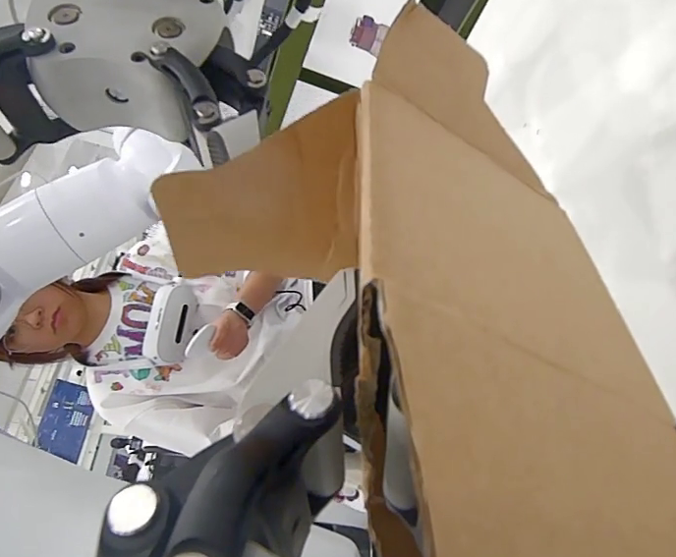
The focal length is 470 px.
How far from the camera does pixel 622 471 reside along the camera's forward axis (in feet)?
0.265

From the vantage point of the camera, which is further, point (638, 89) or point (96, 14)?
point (638, 89)

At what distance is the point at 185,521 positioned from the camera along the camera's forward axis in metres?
0.067

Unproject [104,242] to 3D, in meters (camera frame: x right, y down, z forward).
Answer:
(-0.243, -0.040, 0.503)

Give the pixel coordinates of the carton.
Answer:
[497,356]

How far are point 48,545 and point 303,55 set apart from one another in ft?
2.639

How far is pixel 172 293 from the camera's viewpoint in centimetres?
89.8

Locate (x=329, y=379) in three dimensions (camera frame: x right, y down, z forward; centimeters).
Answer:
(-0.2, 1.9, 9.0)

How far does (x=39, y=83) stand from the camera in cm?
17.2

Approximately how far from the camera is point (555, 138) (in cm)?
33.3

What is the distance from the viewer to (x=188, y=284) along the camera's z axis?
3.067 feet

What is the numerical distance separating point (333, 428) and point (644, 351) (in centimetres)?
22.7

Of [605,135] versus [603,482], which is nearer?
[603,482]

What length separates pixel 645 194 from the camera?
249mm

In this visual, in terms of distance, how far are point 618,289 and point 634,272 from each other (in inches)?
0.58

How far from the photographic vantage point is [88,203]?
486 mm

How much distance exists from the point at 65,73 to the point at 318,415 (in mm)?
162

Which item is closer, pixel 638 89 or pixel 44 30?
pixel 44 30
